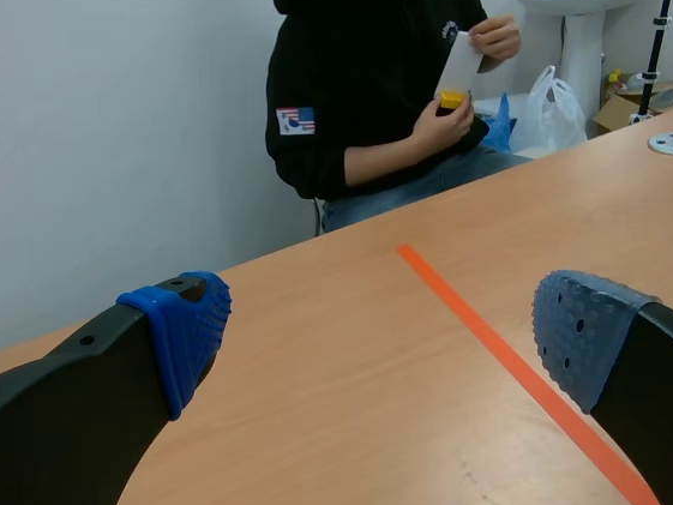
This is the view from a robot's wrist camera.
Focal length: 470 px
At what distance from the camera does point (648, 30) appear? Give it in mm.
About 2054mm

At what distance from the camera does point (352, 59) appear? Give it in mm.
About 890mm

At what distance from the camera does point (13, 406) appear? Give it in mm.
About 63mm

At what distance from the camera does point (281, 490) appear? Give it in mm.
About 369mm

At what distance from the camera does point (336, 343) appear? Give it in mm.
About 490mm

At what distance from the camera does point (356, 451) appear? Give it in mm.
About 385mm

